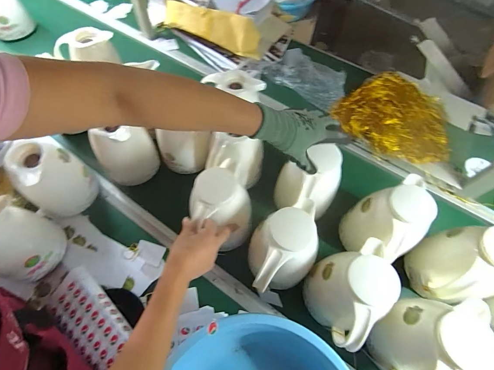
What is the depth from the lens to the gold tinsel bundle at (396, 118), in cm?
83.9
